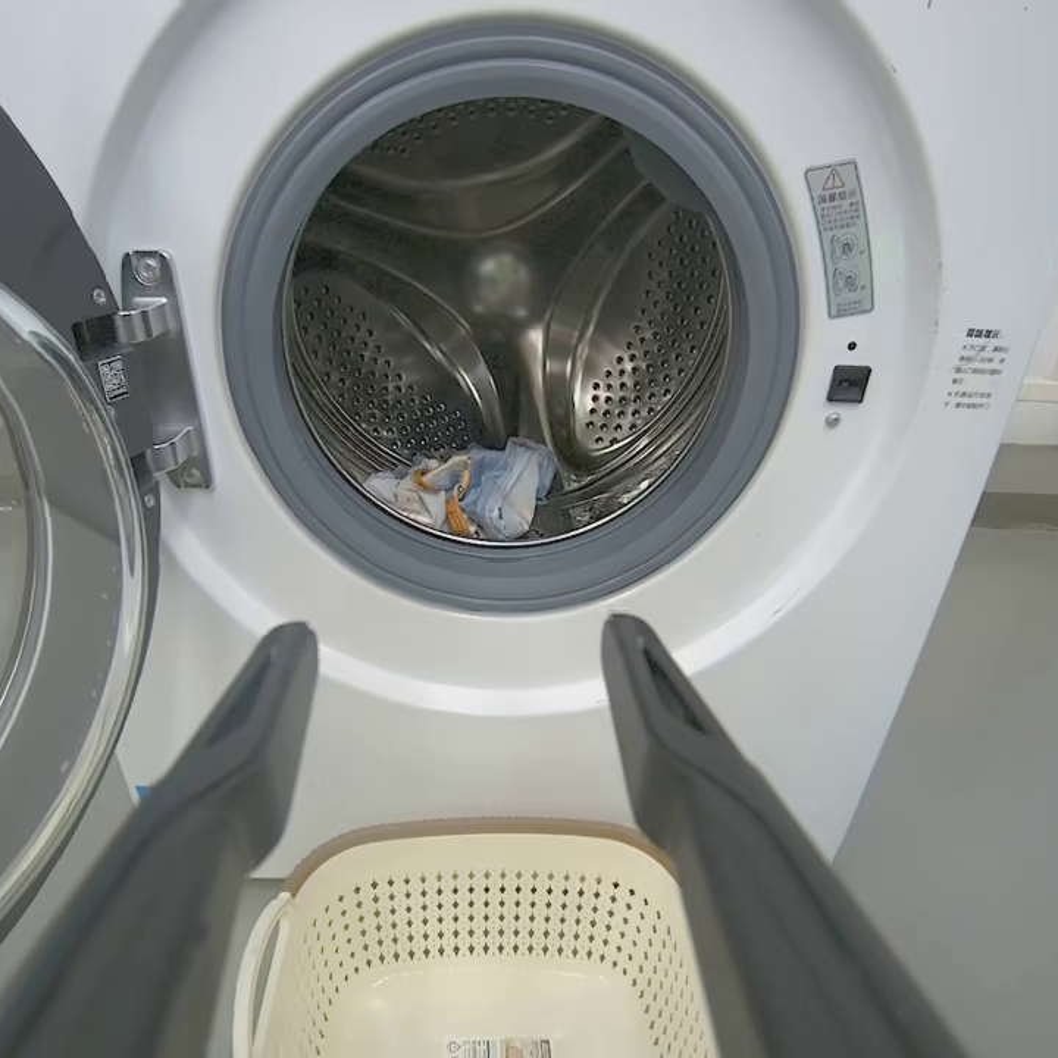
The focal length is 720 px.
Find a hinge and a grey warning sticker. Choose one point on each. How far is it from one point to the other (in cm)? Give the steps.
Hinge: pixel (132, 343), depth ≈ 36.7 cm
Grey warning sticker: pixel (838, 203), depth ≈ 36.4 cm
Gap in the image plane ≈ 37.1 cm
Depth gap = 36.7 − 36.4 = 0.3 cm
Distance = √(gap in the image plane² + depth gap²) = √(37.1² + 0.3²) = 37.1 cm
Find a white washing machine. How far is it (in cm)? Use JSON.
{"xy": [34, 340], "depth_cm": 23.1}
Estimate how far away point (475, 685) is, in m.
0.519
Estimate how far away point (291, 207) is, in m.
0.367
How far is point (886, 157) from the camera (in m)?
0.349
